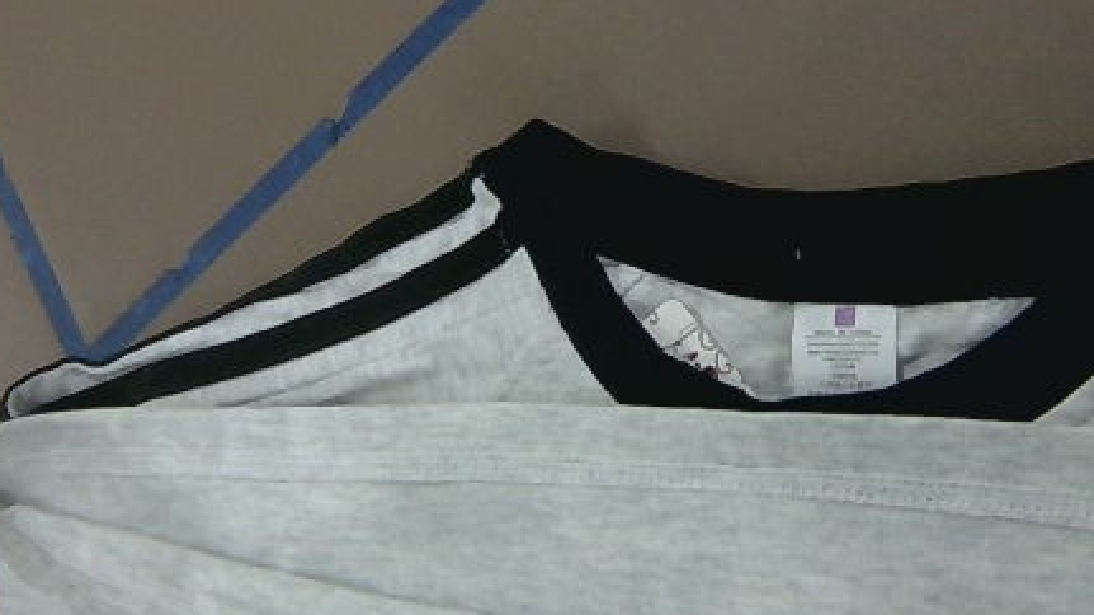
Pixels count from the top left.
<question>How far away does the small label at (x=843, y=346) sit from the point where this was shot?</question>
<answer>28.8 centimetres</answer>
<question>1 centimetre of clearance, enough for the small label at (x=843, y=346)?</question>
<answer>nope</answer>
